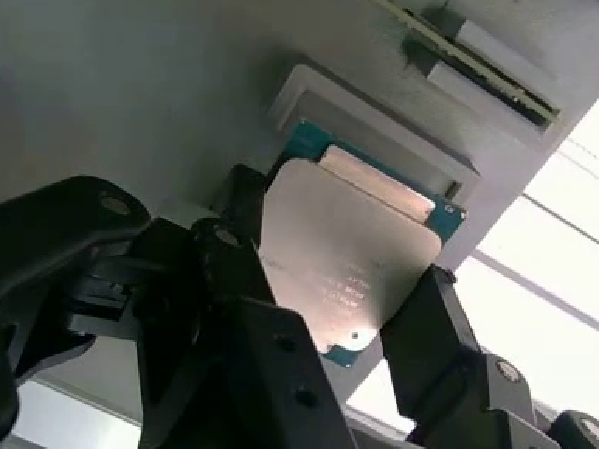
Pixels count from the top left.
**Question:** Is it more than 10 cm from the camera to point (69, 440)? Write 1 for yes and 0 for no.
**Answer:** 1

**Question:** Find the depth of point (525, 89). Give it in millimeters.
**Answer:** About 144 mm.

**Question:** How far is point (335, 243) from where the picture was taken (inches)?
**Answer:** About 5.5 in.

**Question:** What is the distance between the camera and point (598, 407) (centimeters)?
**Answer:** About 21.9 cm.

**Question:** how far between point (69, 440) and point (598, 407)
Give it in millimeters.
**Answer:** About 198 mm.

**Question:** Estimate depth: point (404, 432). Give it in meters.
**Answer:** About 0.224 m.

